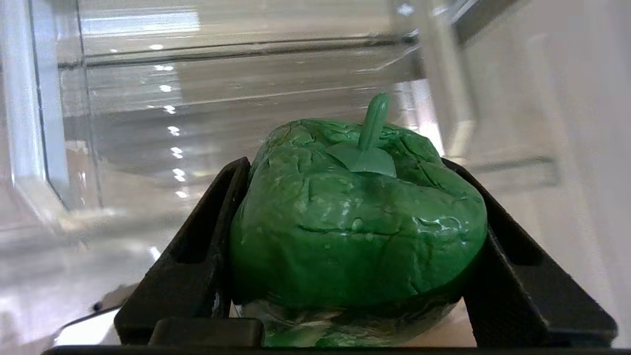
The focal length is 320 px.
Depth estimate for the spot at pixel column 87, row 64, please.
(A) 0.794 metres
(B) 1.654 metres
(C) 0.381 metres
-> (C) 0.381 metres
